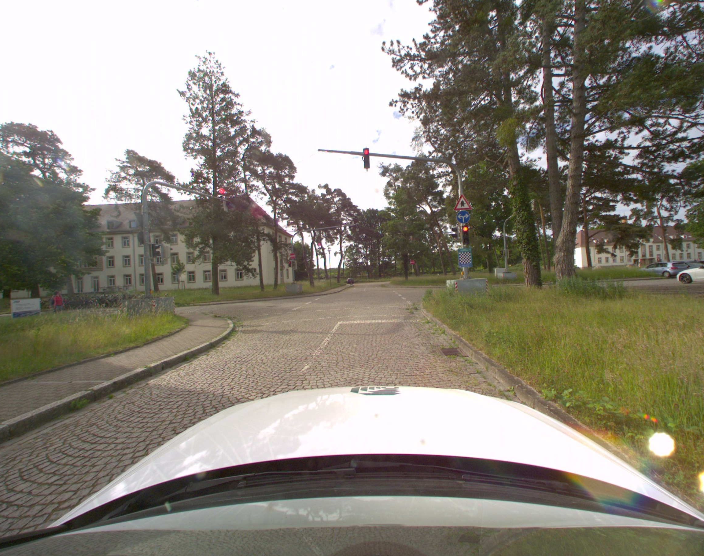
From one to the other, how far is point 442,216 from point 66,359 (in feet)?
129

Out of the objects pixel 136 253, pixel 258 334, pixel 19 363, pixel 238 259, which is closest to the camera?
pixel 19 363

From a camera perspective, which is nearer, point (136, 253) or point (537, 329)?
point (537, 329)

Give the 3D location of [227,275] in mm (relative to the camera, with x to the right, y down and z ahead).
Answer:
(-22277, -536, 55423)

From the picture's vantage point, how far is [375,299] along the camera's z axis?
19.3 metres

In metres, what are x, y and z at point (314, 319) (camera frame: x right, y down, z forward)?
(-1.37, 1.55, 11.35)

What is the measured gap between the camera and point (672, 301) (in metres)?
7.35

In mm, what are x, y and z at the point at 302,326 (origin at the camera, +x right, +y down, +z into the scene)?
(-1593, 1578, 9865)

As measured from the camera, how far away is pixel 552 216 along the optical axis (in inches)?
505

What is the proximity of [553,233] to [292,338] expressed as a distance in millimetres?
12081

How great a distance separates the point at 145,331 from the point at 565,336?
1062 cm

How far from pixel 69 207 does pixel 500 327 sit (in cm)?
3461

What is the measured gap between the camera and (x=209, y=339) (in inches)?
333

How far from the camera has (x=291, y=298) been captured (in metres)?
27.5

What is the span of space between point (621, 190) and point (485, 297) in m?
11.8

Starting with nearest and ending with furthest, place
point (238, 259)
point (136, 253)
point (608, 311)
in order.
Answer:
point (608, 311) → point (238, 259) → point (136, 253)

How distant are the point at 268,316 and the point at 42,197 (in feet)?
86.0

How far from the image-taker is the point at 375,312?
1236 centimetres

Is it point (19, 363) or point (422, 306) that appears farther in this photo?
point (422, 306)

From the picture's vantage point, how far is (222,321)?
1324 centimetres

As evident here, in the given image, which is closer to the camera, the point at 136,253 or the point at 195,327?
the point at 195,327

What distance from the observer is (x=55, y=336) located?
7.71 metres

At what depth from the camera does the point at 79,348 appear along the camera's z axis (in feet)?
23.2
